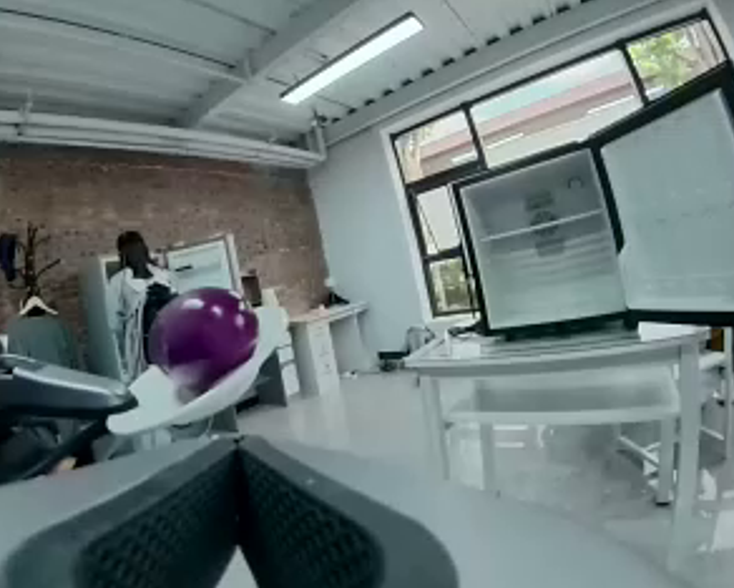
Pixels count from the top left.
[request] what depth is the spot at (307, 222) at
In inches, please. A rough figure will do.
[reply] 184
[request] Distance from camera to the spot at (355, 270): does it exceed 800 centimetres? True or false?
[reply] False
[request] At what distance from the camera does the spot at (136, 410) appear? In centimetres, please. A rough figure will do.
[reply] 20
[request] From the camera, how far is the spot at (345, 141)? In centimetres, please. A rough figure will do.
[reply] 442
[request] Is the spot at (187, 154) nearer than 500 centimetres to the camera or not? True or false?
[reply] True
